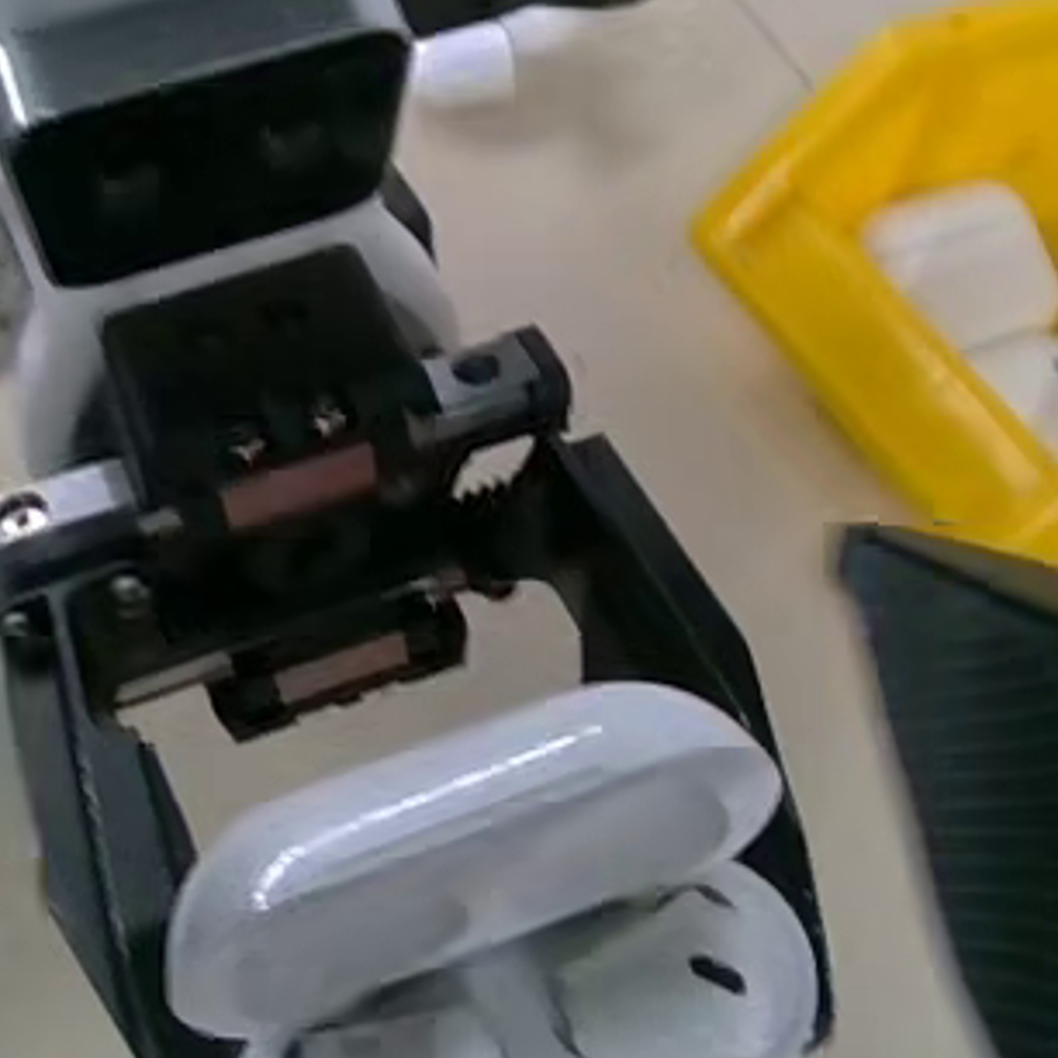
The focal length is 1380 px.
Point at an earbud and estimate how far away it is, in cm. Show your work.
Position in the image: (693, 987)
Endpoints: (562, 1041), (807, 946)
Span in the image = √((807 - 562)² + (1041 - 946)²) = 263 px
Actual span ≈ 2.5 cm
Distance = focal length × actual span / span in the image = 1380 × 2.5 / 263 = 13.1 cm
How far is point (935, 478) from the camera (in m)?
0.31
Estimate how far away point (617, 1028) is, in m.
0.12
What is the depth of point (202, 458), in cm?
16.5
